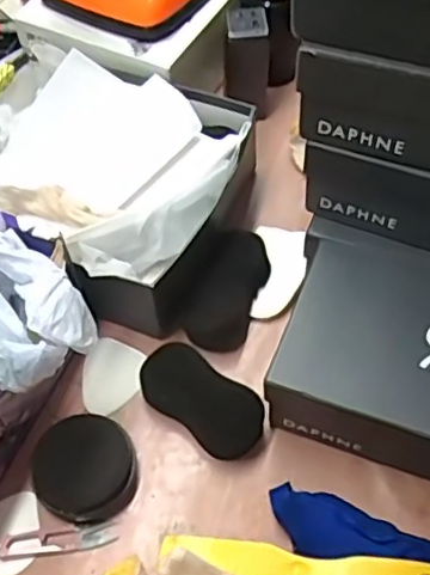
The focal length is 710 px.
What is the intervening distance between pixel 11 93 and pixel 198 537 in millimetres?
583

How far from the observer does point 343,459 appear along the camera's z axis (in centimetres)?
64.9

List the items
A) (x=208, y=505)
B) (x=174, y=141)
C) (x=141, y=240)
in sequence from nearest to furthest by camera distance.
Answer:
(x=208, y=505) → (x=141, y=240) → (x=174, y=141)

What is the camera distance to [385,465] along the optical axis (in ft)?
2.102

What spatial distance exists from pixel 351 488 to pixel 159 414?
19.1 cm

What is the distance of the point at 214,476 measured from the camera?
2.123 feet

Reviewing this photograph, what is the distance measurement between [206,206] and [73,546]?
349 millimetres

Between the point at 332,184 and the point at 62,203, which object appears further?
the point at 62,203

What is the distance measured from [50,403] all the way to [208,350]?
162 millimetres

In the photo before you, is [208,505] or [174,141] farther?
[174,141]

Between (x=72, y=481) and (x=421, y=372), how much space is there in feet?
1.039

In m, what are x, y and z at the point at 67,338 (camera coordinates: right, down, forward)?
(-0.114, 0.040, 0.545)

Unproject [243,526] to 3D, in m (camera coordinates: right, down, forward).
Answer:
(0.024, 0.207, 0.614)

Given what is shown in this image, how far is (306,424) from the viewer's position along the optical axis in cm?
63.3

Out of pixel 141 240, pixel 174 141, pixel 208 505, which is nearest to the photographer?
pixel 208 505

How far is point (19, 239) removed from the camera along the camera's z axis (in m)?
0.616

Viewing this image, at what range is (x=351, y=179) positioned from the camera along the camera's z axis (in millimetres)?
622

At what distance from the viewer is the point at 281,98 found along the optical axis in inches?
33.92

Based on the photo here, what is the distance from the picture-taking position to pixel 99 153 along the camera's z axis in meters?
0.831

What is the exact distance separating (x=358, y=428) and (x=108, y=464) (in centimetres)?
22.2

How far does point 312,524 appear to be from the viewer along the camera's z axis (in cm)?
58.4

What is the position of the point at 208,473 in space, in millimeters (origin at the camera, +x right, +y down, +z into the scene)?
(-6, 170, 649)
